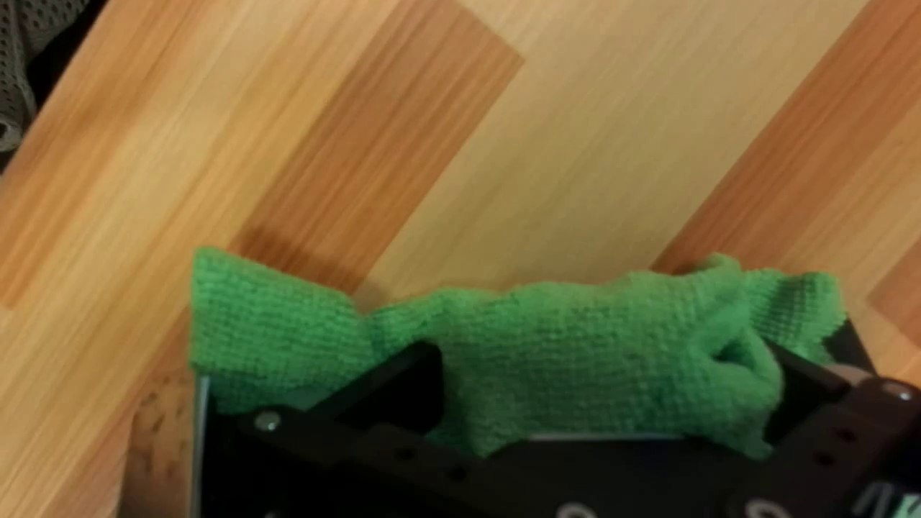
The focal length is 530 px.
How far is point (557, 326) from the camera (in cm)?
11.7
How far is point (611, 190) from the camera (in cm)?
13.4
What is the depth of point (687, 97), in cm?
12.8
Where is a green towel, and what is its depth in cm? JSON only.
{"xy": [553, 352], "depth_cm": 11.6}
